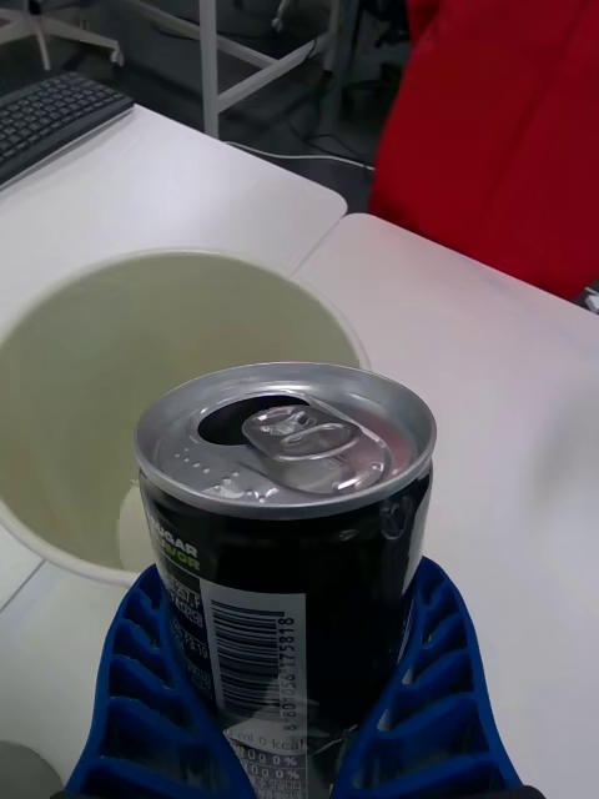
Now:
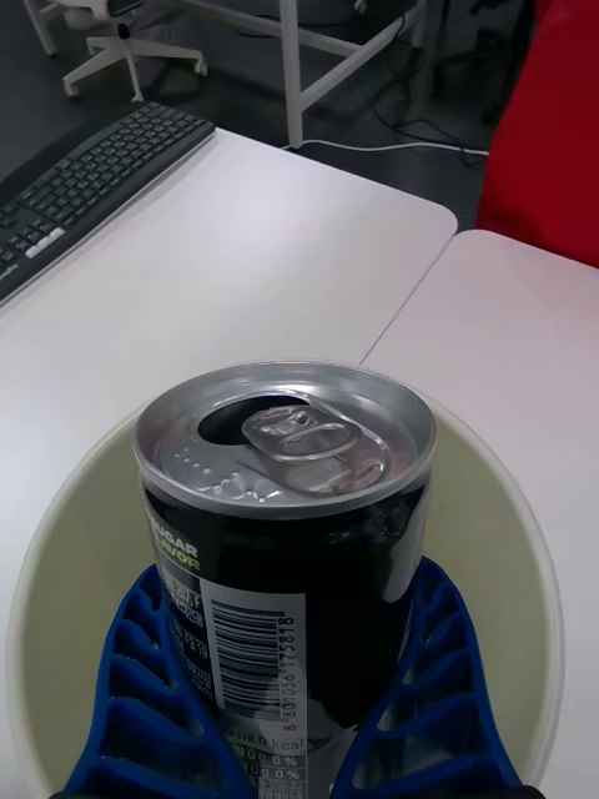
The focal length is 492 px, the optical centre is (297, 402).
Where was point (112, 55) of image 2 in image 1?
[21, 30]
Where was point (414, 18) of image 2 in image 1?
[326, 43]
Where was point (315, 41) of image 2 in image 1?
[232, 49]
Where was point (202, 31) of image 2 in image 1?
[119, 22]
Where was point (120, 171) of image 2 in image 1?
[38, 129]
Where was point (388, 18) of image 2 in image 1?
[302, 39]
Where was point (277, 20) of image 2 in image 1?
[196, 24]
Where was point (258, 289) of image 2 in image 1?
[172, 245]
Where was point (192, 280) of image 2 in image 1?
[109, 233]
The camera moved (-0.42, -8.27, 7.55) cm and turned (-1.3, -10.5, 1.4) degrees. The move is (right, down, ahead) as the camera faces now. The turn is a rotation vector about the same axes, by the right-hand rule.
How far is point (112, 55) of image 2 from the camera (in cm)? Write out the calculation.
In image 1: (21, 30)
Lens distortion: small
Corrected for the turn = (21, 30) rotated by (1.3, 10.5, -1.4) degrees = (118, 49)
Parallax in x = 118 − 112 = 6 px, too small to triangulate
Depth by eye ≈ 250.7 cm
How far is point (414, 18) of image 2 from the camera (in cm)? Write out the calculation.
In image 1: (326, 43)
Lens distortion: small
Corrected for the turn = (326, 43) rotated by (1.3, 10.5, -1.4) degrees = (410, 14)
Parallax in x = 410 − 414 = -4 px, too small to triangulate
Depth by eye ≈ 245.9 cm
